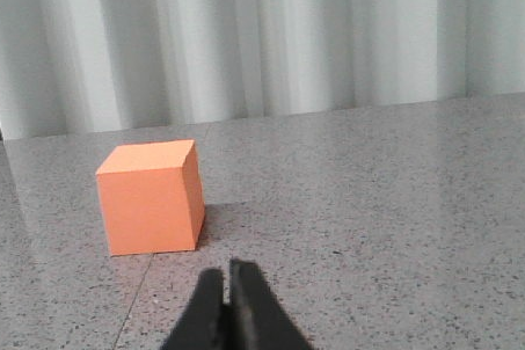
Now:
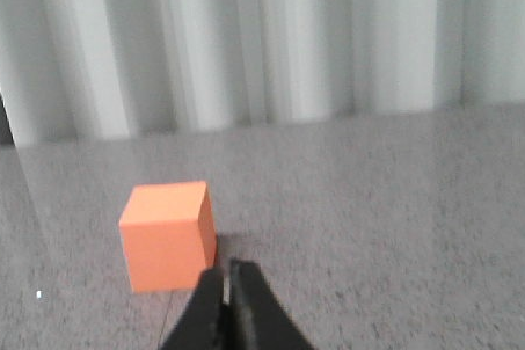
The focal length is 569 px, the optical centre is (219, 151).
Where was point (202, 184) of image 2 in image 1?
[189, 141]
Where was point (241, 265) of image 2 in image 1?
on the gripper
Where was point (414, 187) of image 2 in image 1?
[419, 161]
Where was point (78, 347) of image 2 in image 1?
[44, 304]
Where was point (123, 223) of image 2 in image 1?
[100, 173]
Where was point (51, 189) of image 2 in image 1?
[34, 173]
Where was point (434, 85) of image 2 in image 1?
[438, 75]
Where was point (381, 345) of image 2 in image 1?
[384, 296]
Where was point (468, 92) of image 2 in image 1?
[474, 85]
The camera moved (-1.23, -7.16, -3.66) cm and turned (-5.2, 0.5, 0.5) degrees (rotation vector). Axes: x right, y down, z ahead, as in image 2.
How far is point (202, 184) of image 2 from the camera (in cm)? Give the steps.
In image 1: (189, 141)
Lens distortion: small
Without the rotation = (189, 141) rotated by (5.2, -0.5, -0.5) degrees = (184, 89)
Shift in y = 89 − 184 = -95 px
Pixels from centre = 89 − 151 = -62 px
Depth = (focal length × move down − pixels from centre × move ahead) / shift = (569 × (-7.16) − (-62) × (-3.66)) / (-95) = (-4074.04 − 226.92) / (-95) = -4300.96 / (-95) = 45.3 cm
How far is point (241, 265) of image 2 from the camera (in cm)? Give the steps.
In image 1: it moves with the camera, so can't triangulate
Estimated depth ≈ 11.4 cm
